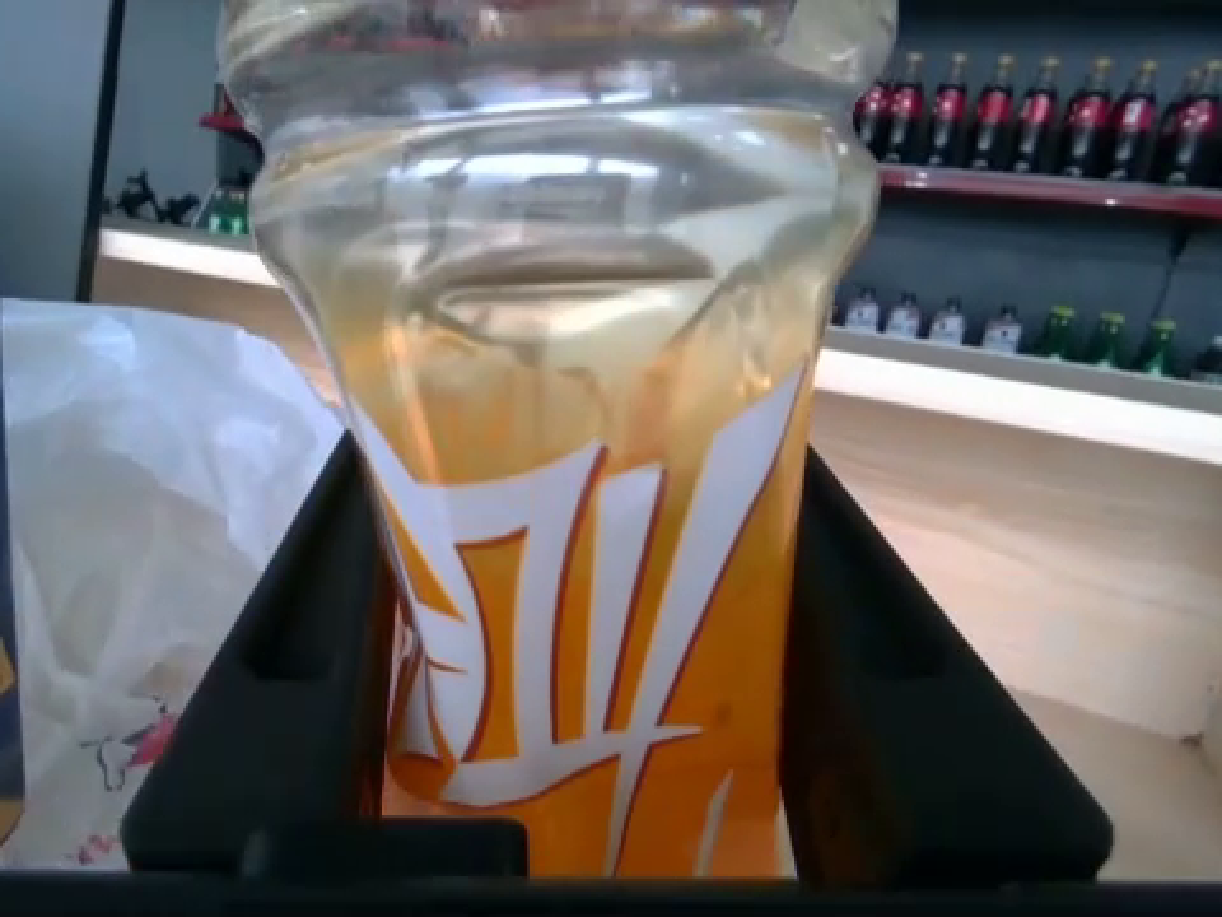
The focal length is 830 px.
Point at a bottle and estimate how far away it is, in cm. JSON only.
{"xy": [994, 115], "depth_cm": 152.8}
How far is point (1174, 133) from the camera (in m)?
1.441
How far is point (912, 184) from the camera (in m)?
1.603
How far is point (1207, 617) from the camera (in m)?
0.406
